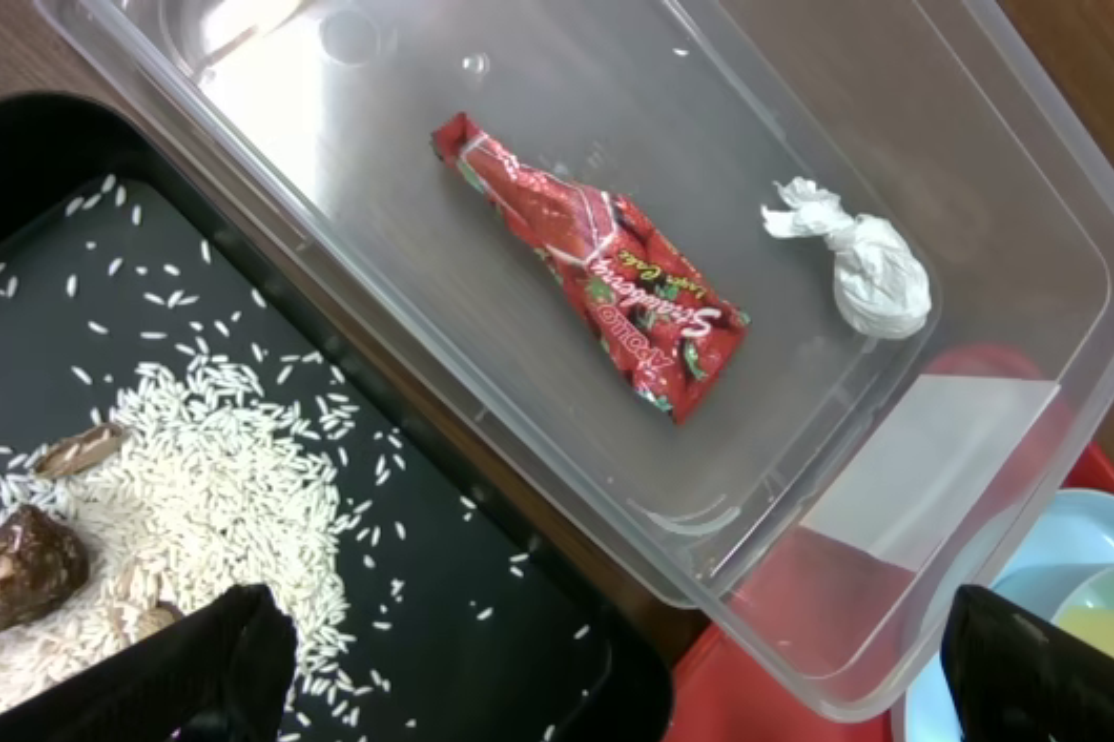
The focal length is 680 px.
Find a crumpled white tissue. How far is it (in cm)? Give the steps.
Pixel: (860, 261)
Edge pixels: (790, 183), (917, 328)
Size in pixels = sqrt((917 - 790)**2 + (328 - 183)**2) = 193 px
Actual size ~ 7.8 cm
Distance = focal length * actual size / size in pixels = 680 * 7.8 / 193 = 27.5 cm
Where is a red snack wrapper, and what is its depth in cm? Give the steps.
Pixel: (600, 261)
Edge pixels: (457, 116), (715, 381)
Size in pixels = sqrt((715 - 457)**2 + (381 - 116)**2) = 370 px
Actual size ~ 13.6 cm
Distance = focal length * actual size / size in pixels = 680 * 13.6 / 370 = 25.0 cm
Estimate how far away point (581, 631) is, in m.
0.260
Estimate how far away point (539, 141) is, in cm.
26.4
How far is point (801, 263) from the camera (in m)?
0.295
